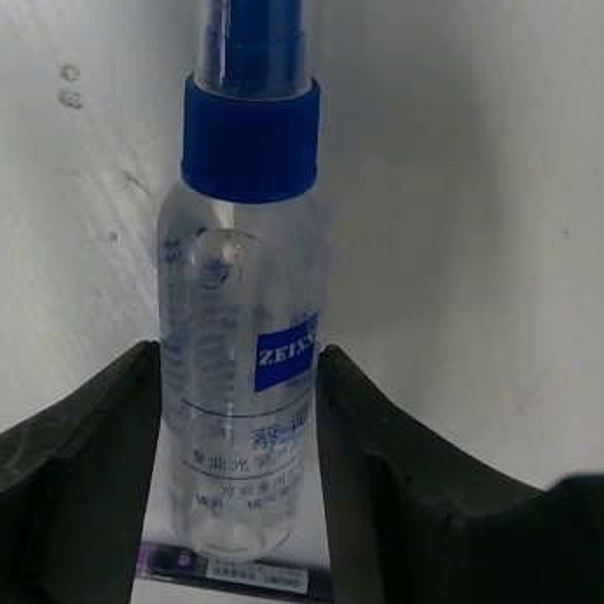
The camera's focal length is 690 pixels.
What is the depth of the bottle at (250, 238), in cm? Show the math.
True size ≈ 3.0 cm
Edges: (157, 238), (327, 238)
Size in the image = 327 - 157 = 170 px
Depth = focal length × true size / size in the image = 690 × 3.0 / 170 = 12.2 cm
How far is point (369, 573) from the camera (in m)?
0.073
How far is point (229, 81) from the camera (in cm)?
10.2
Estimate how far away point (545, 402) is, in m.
0.161
